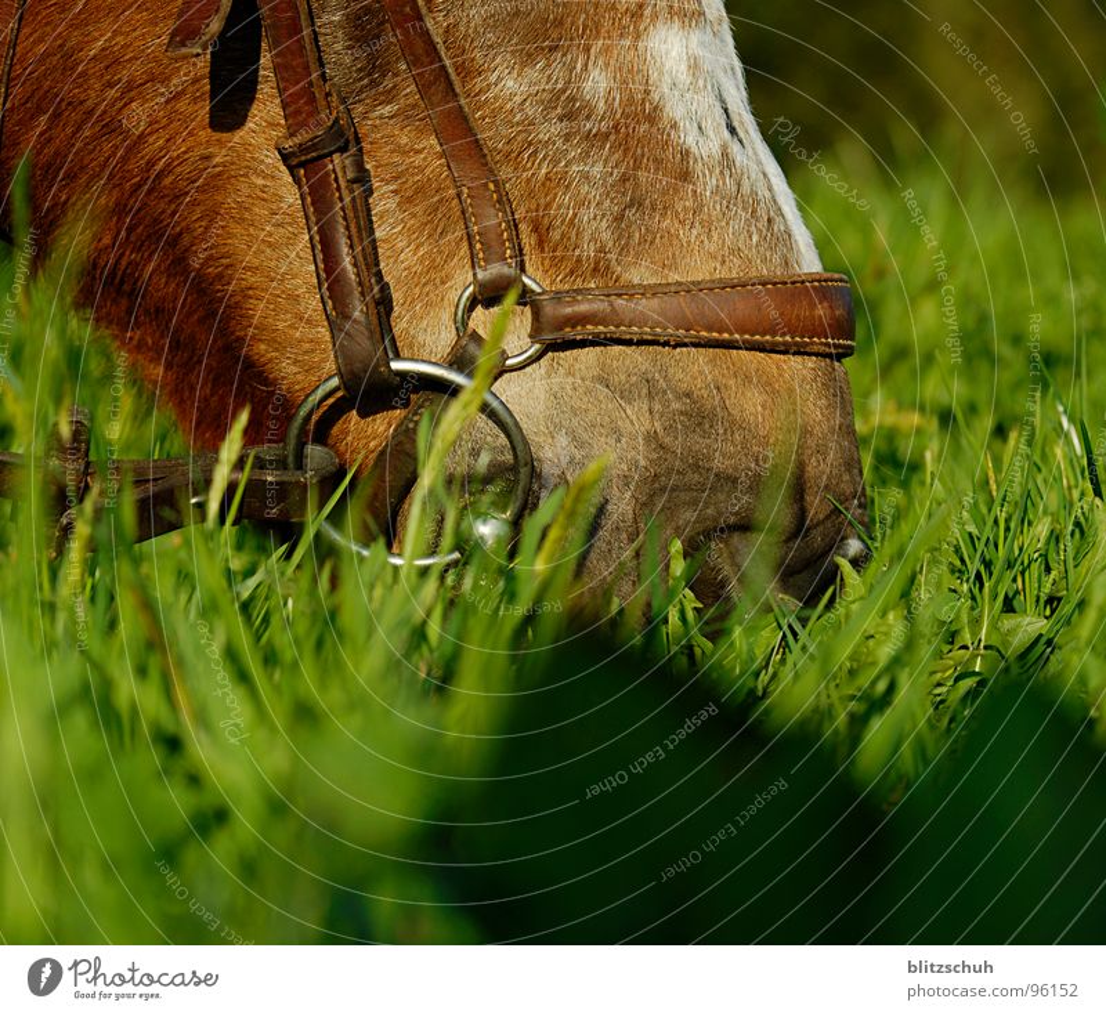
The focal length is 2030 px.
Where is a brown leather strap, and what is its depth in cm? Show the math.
Pixel: (707, 315)
Endpoints: (532, 315), (850, 315)
Size in the image = 850 − 532 = 318 px
Actual size ≈ 11.5 cm
Distance = focal length × actual size / size in the image = 2030 × 11.5 / 318 = 73.4 cm
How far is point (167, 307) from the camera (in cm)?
78.8
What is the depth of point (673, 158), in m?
0.739
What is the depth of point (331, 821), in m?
0.595
